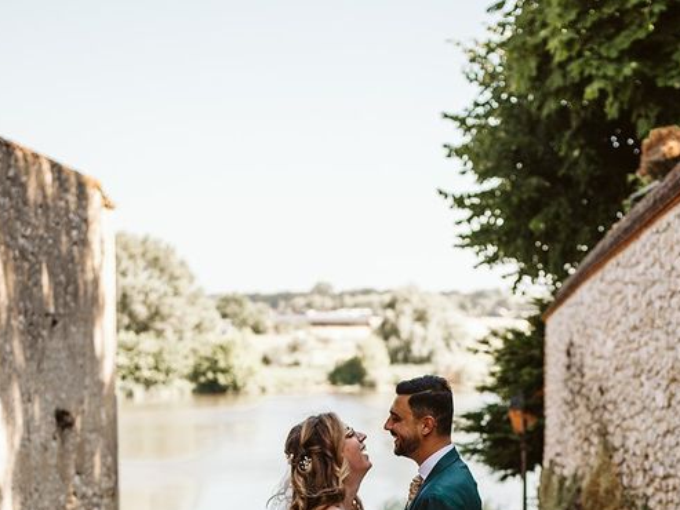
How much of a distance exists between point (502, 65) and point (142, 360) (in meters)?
28.4

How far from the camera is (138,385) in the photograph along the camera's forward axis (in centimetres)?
3846

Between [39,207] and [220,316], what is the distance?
42.0 meters

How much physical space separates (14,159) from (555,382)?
7767 mm

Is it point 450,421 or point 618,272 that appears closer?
point 450,421

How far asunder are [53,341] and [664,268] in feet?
14.7

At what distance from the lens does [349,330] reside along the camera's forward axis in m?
50.9

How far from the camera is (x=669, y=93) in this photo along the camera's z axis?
1086 centimetres

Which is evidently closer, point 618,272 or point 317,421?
point 317,421

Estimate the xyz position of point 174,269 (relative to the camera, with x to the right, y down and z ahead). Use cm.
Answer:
(-846, 74, 4669)

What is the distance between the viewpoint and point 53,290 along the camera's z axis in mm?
6827

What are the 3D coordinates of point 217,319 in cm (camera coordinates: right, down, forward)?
(-613, 321, 4554)

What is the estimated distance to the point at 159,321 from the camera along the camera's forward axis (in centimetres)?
4282

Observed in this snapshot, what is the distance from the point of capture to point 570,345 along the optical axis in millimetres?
10381

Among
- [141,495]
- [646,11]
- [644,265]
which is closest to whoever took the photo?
[644,265]

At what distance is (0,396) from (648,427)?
181 inches

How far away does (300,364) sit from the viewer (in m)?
42.9

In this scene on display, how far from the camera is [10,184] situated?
6100 millimetres

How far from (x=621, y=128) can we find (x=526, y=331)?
3.95 meters

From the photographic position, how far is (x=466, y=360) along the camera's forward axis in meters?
38.6

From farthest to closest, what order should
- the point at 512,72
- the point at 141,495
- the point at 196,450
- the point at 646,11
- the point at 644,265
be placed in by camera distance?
the point at 196,450
the point at 141,495
the point at 512,72
the point at 646,11
the point at 644,265

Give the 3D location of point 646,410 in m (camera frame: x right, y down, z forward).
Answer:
(2.34, 1.18, 6.86)

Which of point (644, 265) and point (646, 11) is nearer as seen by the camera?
point (644, 265)
